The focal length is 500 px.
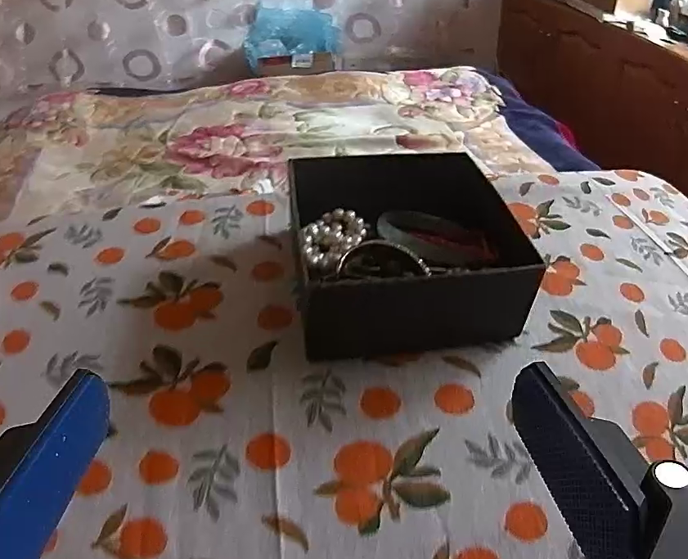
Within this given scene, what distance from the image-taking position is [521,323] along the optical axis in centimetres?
27.8

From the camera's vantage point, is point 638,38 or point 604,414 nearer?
point 604,414

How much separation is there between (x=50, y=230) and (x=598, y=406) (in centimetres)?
39.9

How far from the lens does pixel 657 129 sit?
133.0 cm

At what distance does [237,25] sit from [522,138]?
4.231ft

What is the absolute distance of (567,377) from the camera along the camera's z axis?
26.5cm

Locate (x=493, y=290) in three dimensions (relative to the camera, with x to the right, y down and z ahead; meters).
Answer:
(0.077, 0.006, 0.254)

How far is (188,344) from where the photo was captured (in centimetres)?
27.5

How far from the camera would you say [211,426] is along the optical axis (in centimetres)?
23.6

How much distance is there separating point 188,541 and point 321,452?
75 millimetres

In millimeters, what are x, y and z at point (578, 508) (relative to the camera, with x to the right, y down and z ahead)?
(44, 44, 80)

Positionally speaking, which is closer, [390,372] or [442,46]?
[390,372]

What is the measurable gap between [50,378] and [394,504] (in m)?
0.195

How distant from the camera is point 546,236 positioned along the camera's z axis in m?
0.367

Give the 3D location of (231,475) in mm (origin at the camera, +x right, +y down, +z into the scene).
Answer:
(-50, 91, 216)

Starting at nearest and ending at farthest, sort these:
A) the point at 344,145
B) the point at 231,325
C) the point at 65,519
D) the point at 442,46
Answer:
the point at 65,519 → the point at 231,325 → the point at 344,145 → the point at 442,46

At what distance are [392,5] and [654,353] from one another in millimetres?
1992

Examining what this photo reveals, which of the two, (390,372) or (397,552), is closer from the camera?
(397,552)

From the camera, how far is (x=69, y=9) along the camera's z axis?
5.129 feet

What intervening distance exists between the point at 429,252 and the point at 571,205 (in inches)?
7.24

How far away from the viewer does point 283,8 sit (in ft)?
6.009

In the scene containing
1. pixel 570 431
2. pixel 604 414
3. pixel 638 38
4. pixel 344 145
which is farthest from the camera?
pixel 638 38

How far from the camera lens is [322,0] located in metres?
1.841
